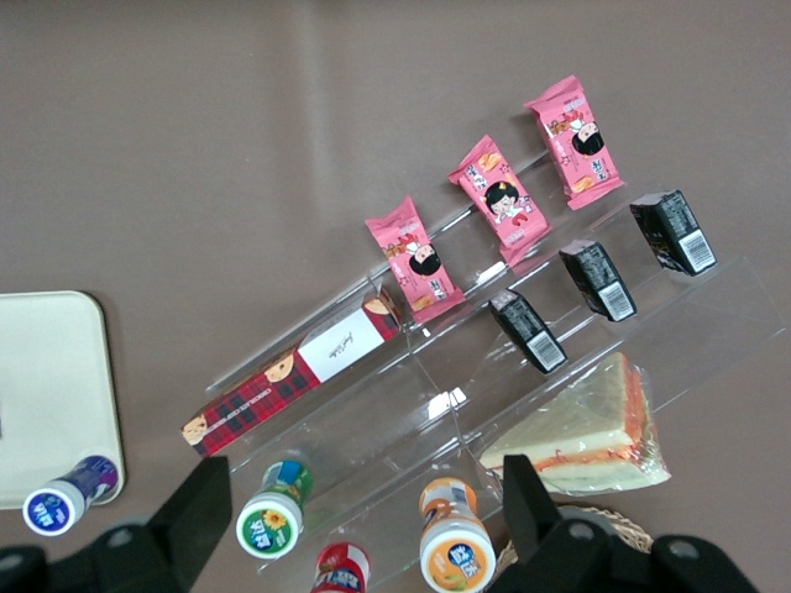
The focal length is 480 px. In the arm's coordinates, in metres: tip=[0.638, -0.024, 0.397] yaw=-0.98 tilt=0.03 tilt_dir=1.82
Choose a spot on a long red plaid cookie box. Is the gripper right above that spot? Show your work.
Long red plaid cookie box: at (363, 326)
Spot straight below the gripper: (404, 304)
Error right in the picture ≈ -0.035 m
Error up in the picture ≈ -0.009 m
Picture right, in the arm's axes = (cos(yaw), sin(yaw)) = (cos(-0.98), sin(-0.98)) = (0.557, -0.830)
Picture up, in the arm's axes = (-sin(yaw), cos(yaw)) = (0.830, 0.557)
Move = error right × picture right + error up × picture up = -0.035 × (0.557, -0.830) + (-0.009) × (0.830, 0.557) = (-0.027, 0.024) m
New position = tip + move = (0.638, -0.024) + (-0.027, 0.024) = (0.611, 0.000) m
Length of the move = √((-0.027)² + 0.024²) = 0.036 m
Lined up (within 0.02 m)? 0.036 ≥ 0.02, so no
